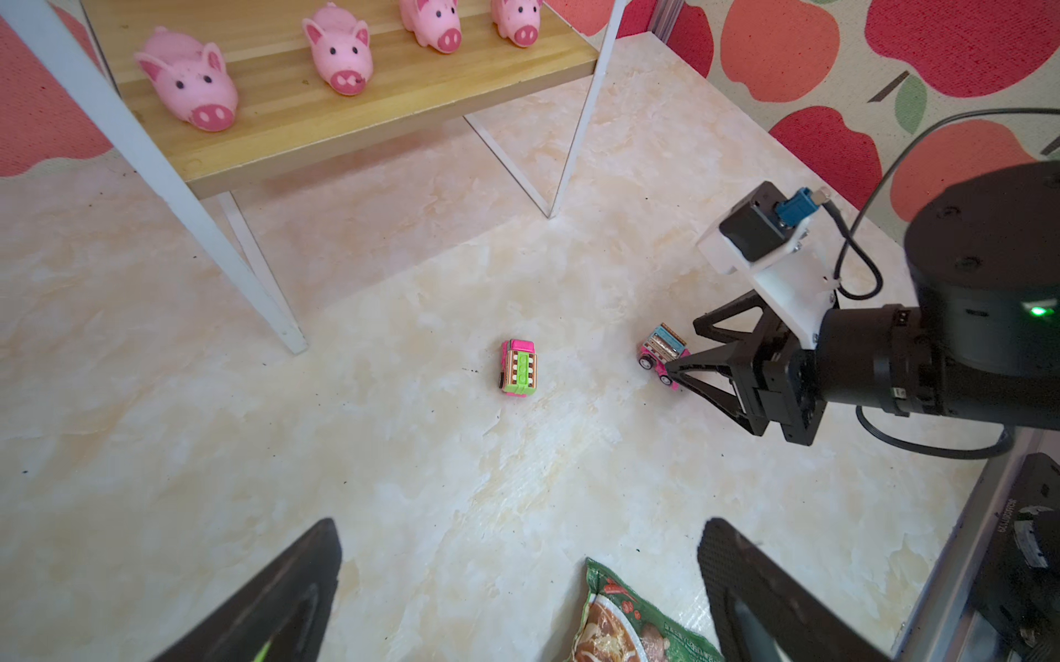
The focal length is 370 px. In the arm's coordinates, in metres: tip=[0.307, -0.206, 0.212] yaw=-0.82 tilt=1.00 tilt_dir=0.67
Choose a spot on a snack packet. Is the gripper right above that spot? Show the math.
Snack packet: at (624, 633)
Where the gripper would land: (481, 548)
Error right in the picture: about 0.096 m
Error up in the picture: about -0.046 m
Picture right, in the arm's axes = (cos(yaw), sin(yaw)) = (cos(-0.82), sin(-0.82)) = (0.682, -0.731)
Picture up, in the arm's axes = (-sin(yaw), cos(yaw)) = (0.731, 0.682)
Move = error right * picture right + error up * picture up = 0.096 * (0.682, -0.731) + (-0.046) * (0.731, 0.682) = (0.032, -0.102) m
Goal = tip + move = (0.307, -0.206) + (0.032, -0.102) = (0.339, -0.308) m
Length of the move = sqrt(0.032^2 + (-0.102)^2) = 0.107 m
Lined up (within 0.02 m)? 0.107 >= 0.02, so no
